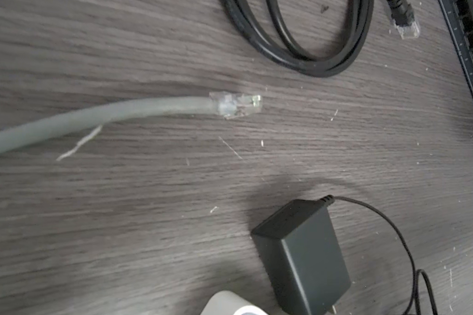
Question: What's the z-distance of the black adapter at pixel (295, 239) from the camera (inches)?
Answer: 5.7 inches or so.

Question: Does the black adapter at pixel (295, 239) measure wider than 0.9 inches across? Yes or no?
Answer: Yes.

